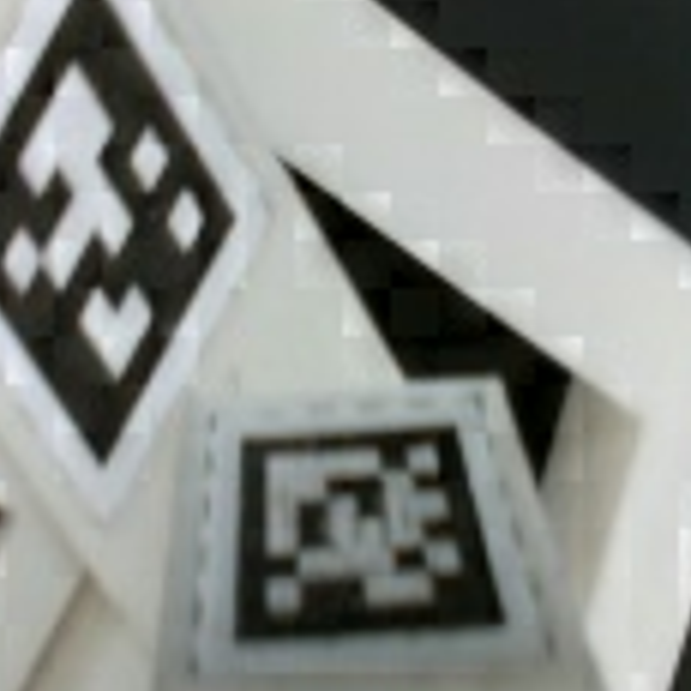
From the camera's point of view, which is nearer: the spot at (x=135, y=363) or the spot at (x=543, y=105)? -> the spot at (x=135, y=363)
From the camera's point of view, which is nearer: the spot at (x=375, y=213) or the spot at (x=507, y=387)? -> the spot at (x=375, y=213)
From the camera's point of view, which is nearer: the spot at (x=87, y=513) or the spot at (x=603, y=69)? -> the spot at (x=87, y=513)
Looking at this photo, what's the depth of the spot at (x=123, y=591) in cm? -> ~10.3 cm
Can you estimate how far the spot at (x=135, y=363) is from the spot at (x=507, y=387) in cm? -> ~12.3 cm
